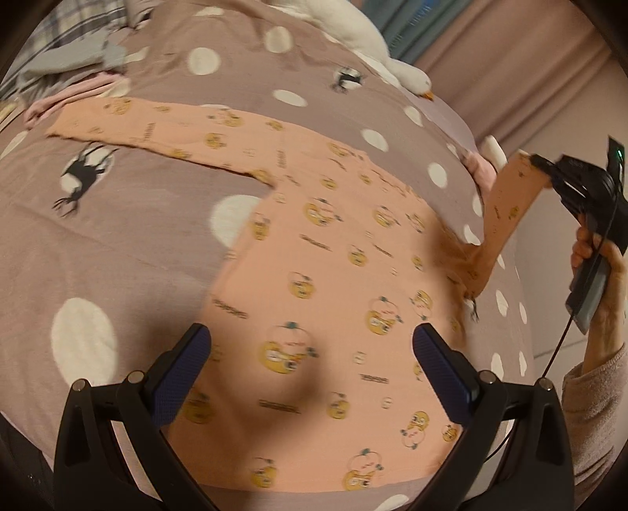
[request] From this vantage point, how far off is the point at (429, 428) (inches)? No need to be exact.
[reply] I'd estimate 8in.
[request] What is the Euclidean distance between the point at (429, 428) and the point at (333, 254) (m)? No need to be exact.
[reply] Somewhere around 0.25m.
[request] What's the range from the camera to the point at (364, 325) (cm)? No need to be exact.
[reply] Close to 24cm.
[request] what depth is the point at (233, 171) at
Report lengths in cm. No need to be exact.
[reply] Close to 25cm.
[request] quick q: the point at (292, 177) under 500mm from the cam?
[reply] yes
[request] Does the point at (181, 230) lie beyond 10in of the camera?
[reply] no
